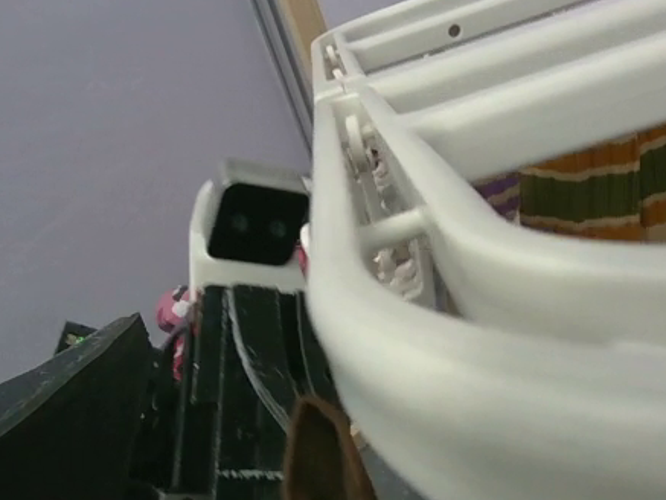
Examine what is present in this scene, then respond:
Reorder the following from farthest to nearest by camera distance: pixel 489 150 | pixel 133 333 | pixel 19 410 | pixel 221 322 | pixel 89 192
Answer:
pixel 89 192 → pixel 221 322 → pixel 489 150 → pixel 133 333 → pixel 19 410

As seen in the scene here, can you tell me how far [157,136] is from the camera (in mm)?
868

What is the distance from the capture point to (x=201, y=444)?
0.866 feet

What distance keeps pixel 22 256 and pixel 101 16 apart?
0.312 metres

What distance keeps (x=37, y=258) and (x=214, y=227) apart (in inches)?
24.85

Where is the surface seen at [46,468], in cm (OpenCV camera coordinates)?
(-4.1, 3.1, 9.3)

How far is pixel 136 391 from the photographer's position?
13.7cm

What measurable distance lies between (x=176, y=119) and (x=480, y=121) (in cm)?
72.8

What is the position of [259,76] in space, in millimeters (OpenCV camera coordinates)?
(-103, -243, 927)

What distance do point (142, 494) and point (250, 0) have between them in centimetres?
70.7

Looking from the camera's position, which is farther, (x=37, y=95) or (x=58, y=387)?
(x=37, y=95)

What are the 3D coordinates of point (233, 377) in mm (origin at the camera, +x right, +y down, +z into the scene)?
(-40, 51, 262)

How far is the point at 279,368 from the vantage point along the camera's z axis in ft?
0.835

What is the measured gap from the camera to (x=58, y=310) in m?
0.866

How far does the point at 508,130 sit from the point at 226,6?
0.742 m

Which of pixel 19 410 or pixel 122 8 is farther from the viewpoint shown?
pixel 122 8

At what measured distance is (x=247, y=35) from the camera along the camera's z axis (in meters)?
0.897

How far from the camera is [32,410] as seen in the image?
9.0 centimetres

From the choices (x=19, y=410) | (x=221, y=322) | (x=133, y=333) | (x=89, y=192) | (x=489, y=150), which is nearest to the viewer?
(x=19, y=410)

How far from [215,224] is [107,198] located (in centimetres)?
62.2

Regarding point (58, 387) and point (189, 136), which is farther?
point (189, 136)

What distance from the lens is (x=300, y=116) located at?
97.4cm

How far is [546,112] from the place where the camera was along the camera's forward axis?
207 millimetres
